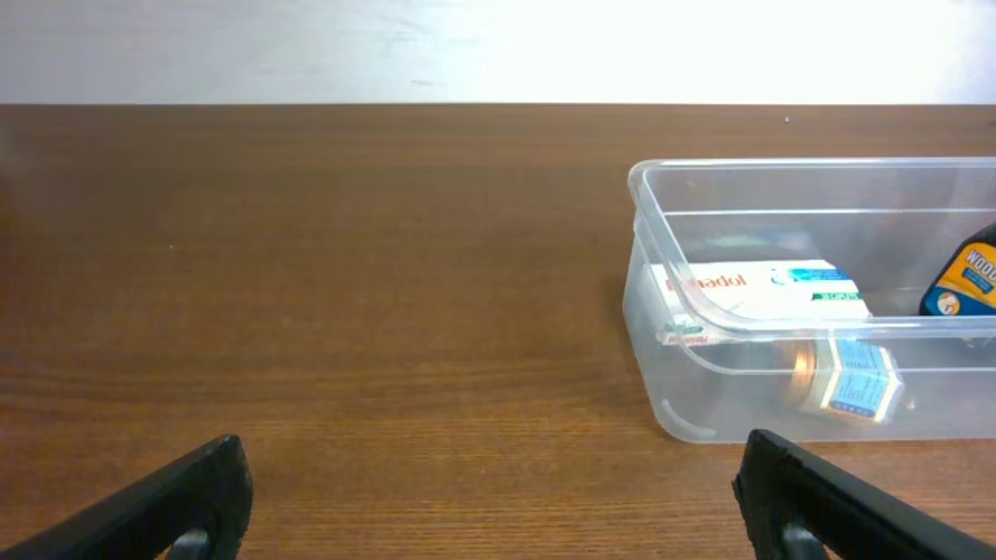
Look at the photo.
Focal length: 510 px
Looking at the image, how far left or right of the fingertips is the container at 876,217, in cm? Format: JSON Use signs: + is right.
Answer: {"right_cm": 23.4}
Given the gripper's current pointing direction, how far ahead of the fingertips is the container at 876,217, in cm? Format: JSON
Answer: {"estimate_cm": 22.6}
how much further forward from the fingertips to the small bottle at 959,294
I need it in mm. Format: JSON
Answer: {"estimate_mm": 187}
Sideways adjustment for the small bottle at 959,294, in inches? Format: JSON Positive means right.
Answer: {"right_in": 10.5}
